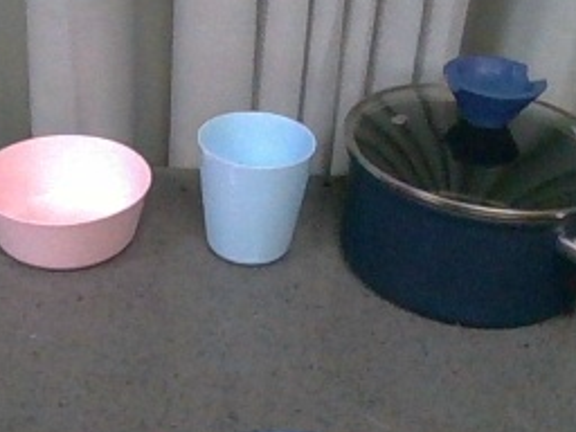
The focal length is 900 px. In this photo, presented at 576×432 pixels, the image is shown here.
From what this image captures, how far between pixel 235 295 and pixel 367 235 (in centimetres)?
9.0

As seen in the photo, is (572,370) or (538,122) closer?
(572,370)

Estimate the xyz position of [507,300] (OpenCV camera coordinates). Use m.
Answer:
(0.125, 0.049, 0.549)

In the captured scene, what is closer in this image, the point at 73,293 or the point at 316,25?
the point at 73,293

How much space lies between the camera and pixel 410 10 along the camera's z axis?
62.8cm

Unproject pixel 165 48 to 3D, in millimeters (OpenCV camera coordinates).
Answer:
(-93, -127, 669)

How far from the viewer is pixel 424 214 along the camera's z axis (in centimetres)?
52.8

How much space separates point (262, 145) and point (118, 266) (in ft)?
0.41

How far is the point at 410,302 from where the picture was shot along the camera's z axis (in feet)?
1.85

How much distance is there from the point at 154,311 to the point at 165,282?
0.096ft

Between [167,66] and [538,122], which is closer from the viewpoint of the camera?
[538,122]

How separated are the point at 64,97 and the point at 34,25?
5.7cm

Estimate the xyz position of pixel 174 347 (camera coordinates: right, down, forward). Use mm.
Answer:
(-66, 76, 517)

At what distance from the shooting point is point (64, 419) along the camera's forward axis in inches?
18.14

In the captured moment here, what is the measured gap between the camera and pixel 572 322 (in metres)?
0.57

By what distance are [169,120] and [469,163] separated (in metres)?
0.25

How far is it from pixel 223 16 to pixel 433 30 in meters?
0.15

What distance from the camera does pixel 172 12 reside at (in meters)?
0.66

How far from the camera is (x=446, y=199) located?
1.705ft

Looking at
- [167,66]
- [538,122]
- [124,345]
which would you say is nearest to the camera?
[124,345]

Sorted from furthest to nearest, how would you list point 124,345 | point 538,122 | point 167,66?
point 167,66 → point 538,122 → point 124,345

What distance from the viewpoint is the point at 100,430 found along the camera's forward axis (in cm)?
45.7

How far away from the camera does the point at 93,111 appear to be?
25.85 inches
